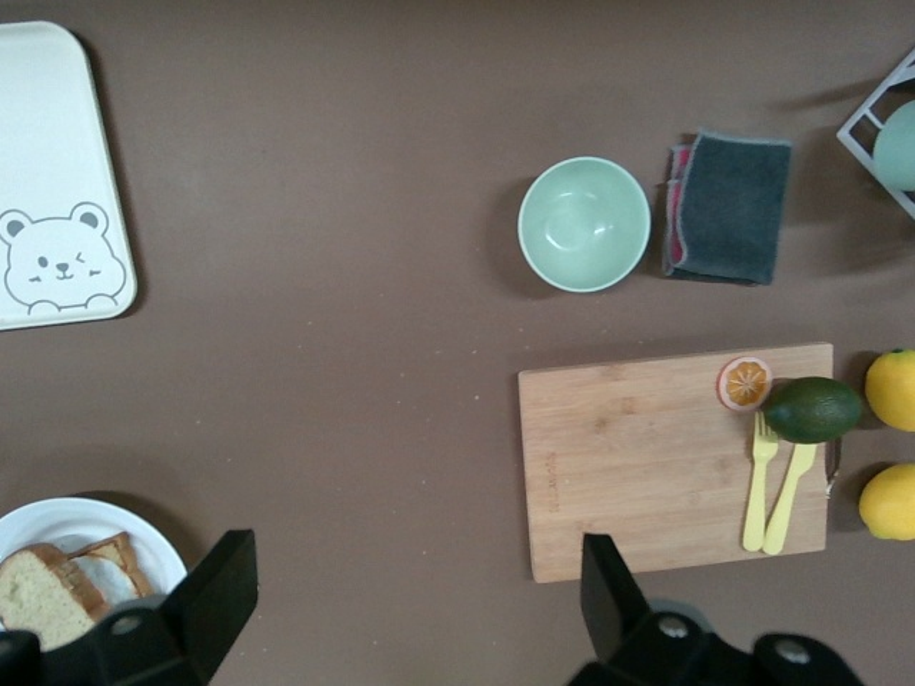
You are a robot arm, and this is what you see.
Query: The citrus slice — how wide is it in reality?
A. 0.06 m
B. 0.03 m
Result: A
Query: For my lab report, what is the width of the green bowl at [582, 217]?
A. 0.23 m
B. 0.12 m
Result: B
